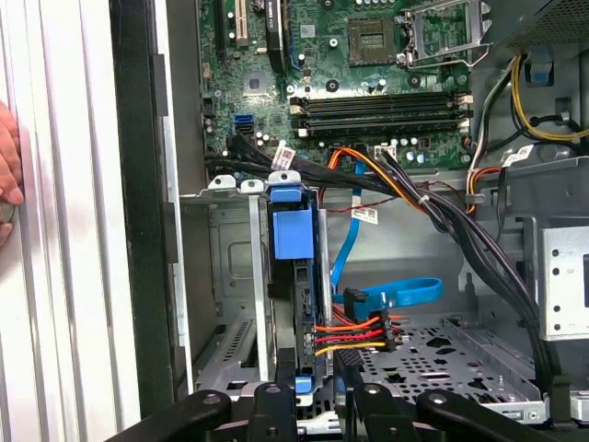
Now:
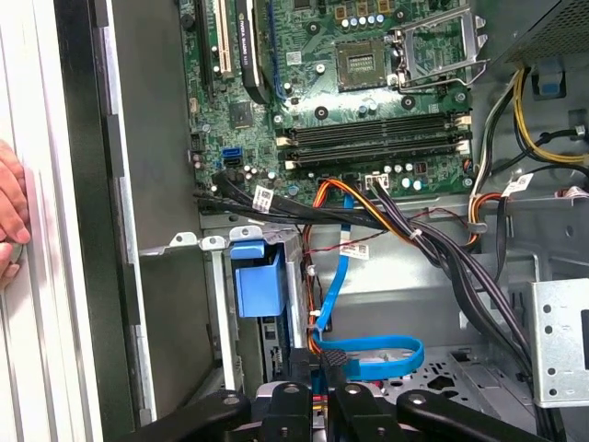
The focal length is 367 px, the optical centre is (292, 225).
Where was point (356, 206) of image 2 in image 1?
[368, 172]
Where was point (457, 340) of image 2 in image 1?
[451, 306]
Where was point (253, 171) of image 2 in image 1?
[265, 138]
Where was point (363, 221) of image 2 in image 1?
[375, 186]
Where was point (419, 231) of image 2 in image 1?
[427, 197]
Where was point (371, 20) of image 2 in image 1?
[383, 0]
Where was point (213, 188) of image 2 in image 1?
[225, 153]
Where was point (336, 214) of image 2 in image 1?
[351, 177]
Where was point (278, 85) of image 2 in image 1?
[293, 55]
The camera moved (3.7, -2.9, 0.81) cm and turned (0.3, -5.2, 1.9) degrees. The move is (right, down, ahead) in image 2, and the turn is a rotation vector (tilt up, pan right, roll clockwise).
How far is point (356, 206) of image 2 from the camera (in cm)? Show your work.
Same point in image 1: (368, 172)
Lens distortion: small
Corrected for the turn = (368, 172) rotated by (-0.3, 5.2, -1.9) degrees = (402, 170)
Parallax in x = 402 - 356 = 46 px
Pixels from centre = 402 - 292 = 110 px
Depth = (focal length × move right - pixels from centre × move ahead) / parallax = (367 × 3.7 - 110 × 0.81) / 46 = (1357.9 - 89.1) / 46 = 1268.8 / 46 = 27.6 cm
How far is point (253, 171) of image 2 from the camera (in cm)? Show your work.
Same point in image 1: (265, 138)
Lens distortion: small
Corrected for the turn = (265, 138) rotated by (-0.3, 5.2, -1.9) degrees = (296, 141)
Parallax in x = 296 - 253 = 43 px
Pixels from centre = 296 - 292 = 4 px
Depth = (focal length × move right - pixels from centre × move ahead) / parallax = (367 × 3.7 - 4 × 0.81) / 43 = (1357.9 - 3.24) / 43 = 1354.66 / 43 = 31.5 cm
